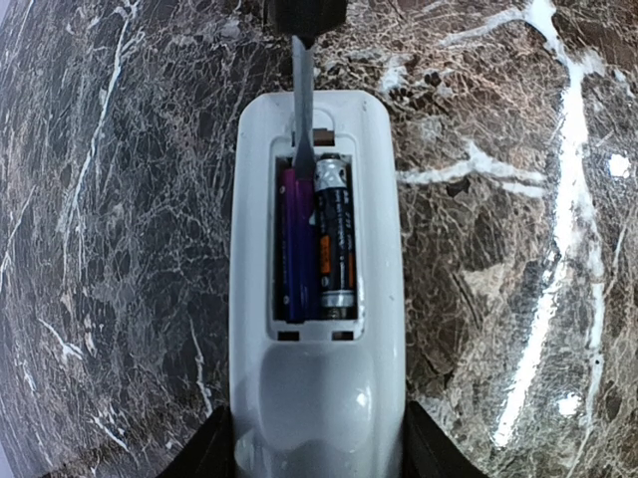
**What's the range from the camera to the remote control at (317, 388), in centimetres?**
7.9cm

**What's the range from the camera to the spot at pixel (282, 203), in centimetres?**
9.3cm

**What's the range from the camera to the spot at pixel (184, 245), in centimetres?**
14.8cm

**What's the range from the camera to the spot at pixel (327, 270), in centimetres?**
8.7cm

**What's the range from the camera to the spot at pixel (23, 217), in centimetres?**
21.5cm

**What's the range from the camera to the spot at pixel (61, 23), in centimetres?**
19.6cm

